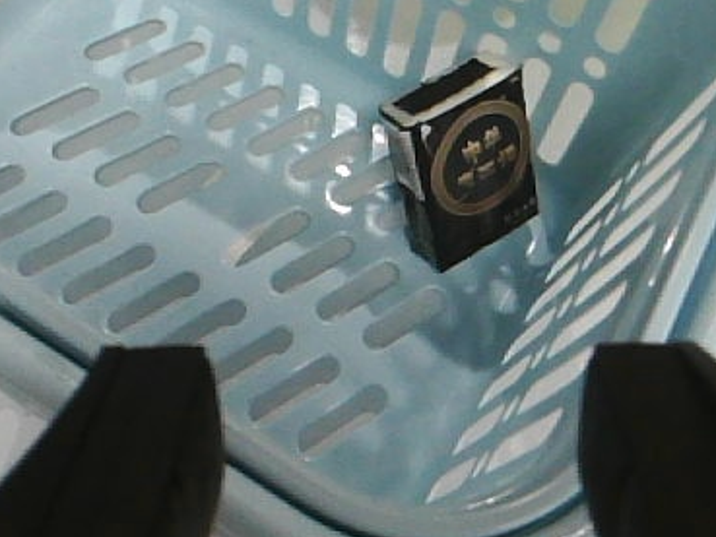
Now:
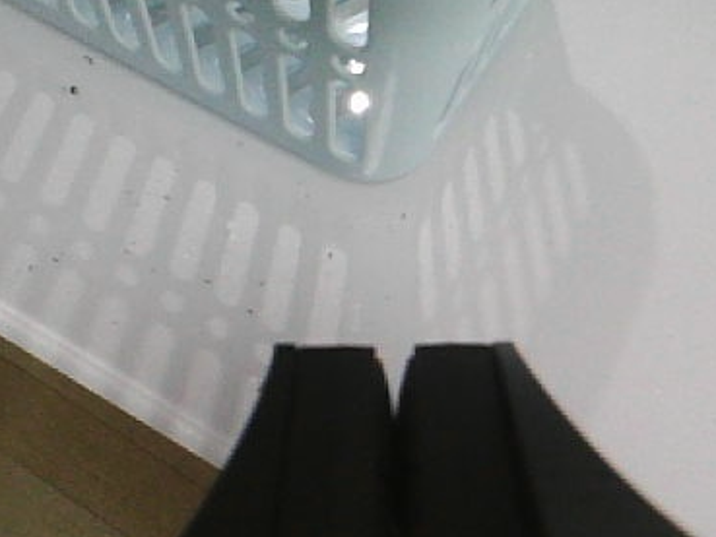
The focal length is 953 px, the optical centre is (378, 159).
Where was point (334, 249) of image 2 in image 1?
out of view
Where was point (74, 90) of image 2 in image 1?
hidden
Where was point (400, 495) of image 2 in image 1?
on the gripper
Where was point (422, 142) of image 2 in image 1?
hidden
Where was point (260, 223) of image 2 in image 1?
out of view
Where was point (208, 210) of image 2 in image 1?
out of view
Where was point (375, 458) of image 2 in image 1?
on the gripper
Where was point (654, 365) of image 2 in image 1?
out of view
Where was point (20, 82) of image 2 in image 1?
out of view
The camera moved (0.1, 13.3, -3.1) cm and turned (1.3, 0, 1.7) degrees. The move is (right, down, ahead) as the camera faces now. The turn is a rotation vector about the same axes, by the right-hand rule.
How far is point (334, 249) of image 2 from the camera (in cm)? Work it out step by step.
Match in image 1: out of view, so can't triangulate
Estimated depth ≈ 36.5 cm
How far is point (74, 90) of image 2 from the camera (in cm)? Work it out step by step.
Match in image 1: hidden, so can't triangulate
Estimated depth ≈ 39.0 cm
